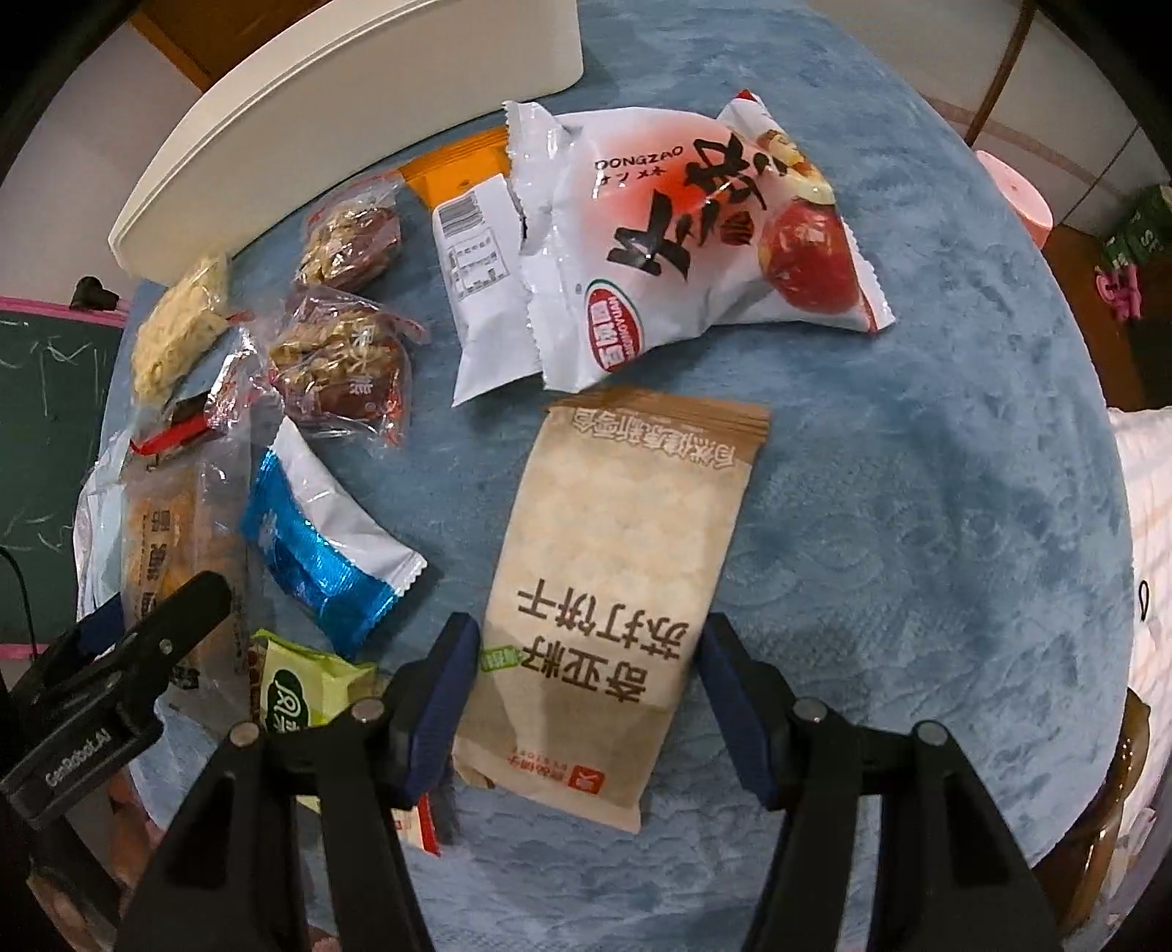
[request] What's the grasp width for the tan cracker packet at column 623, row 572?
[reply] 5.6 cm
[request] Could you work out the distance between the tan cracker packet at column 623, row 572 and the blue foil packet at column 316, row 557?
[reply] 9.3 cm
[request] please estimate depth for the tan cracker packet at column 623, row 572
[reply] 11.1 cm
